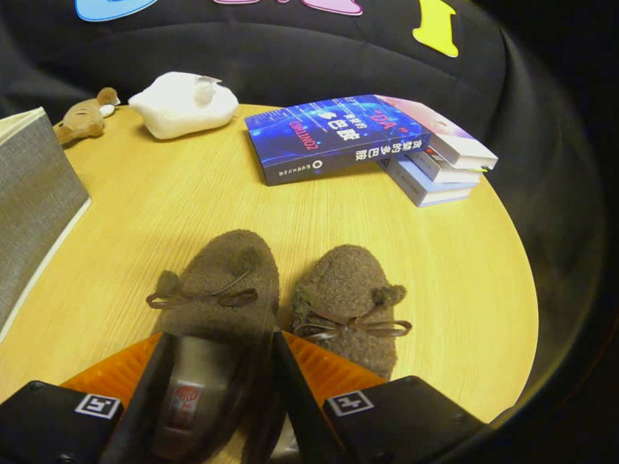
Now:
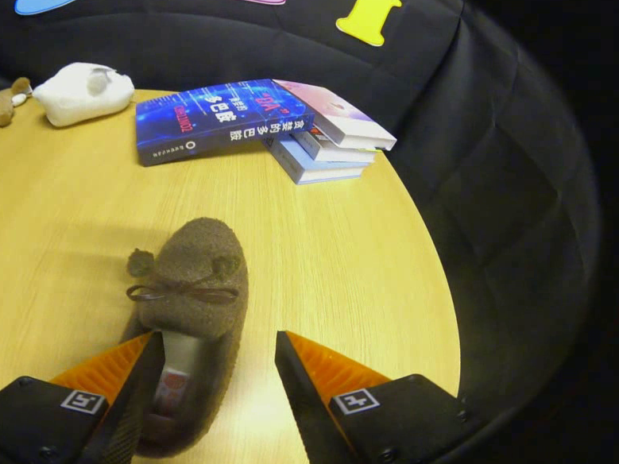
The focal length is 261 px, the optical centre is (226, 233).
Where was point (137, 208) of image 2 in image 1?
[269, 230]
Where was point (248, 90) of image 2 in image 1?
[358, 106]
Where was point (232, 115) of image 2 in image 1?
[354, 133]
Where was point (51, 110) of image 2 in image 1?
[153, 121]
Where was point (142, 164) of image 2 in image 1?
[265, 183]
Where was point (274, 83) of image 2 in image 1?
[378, 99]
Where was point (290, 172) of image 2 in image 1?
[410, 193]
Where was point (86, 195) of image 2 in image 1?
[207, 213]
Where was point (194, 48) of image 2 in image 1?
[288, 62]
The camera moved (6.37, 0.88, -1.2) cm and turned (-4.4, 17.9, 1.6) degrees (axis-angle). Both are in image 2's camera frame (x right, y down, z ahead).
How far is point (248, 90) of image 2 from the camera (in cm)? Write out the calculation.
Same point in image 1: (358, 106)
Lens distortion: too large to triangulate
Estimated depth ≈ 40.5 cm
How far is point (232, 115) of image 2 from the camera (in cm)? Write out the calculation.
Same point in image 1: (354, 133)
Lens distortion: too large to triangulate
Estimated depth ≈ 35.1 cm
